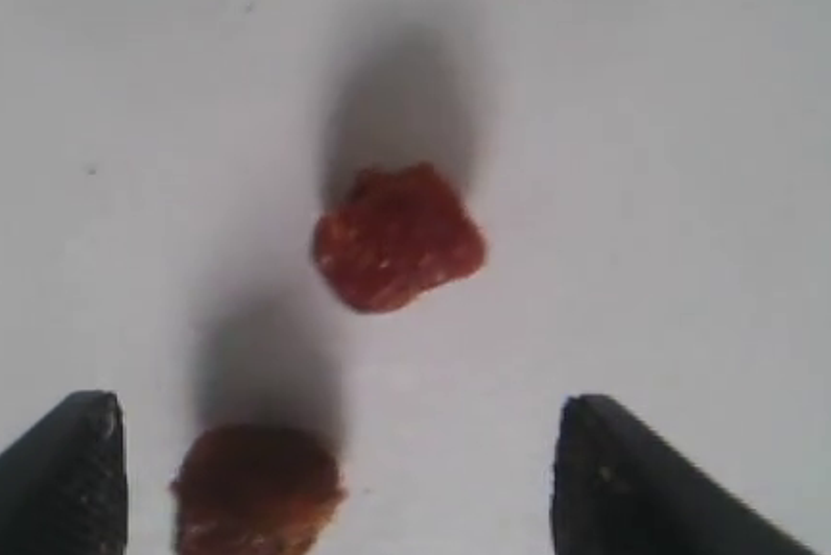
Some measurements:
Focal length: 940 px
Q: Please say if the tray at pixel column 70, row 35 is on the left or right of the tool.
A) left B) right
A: A
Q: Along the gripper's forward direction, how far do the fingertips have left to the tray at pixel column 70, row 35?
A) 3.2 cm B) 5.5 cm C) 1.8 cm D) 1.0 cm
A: B
